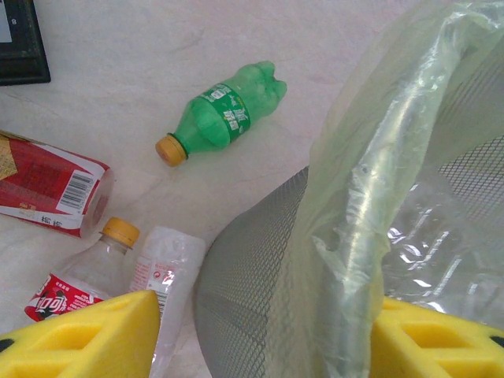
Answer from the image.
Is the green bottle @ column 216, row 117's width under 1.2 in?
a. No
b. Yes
a

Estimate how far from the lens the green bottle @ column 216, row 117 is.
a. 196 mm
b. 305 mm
b

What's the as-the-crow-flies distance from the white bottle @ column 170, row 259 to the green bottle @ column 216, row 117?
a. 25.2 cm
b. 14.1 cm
b

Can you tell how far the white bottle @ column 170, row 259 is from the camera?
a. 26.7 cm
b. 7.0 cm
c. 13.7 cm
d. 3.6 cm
a

